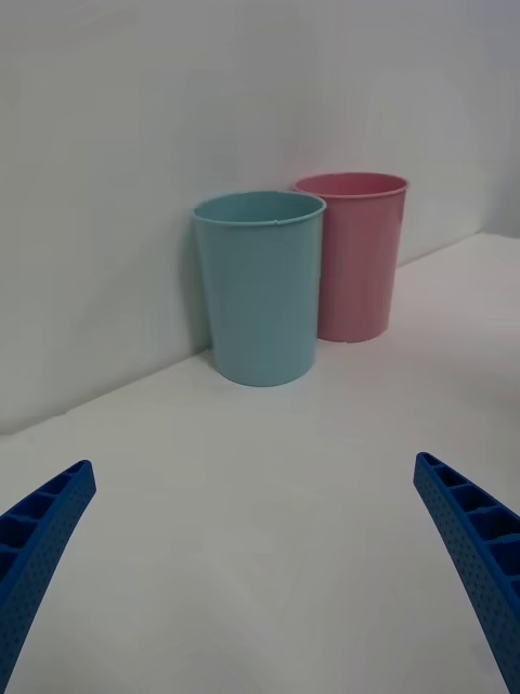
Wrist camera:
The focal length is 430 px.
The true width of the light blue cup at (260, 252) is 14 cm.
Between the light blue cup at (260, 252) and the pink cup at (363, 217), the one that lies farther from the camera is the pink cup.
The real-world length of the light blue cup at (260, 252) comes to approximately 27 cm.
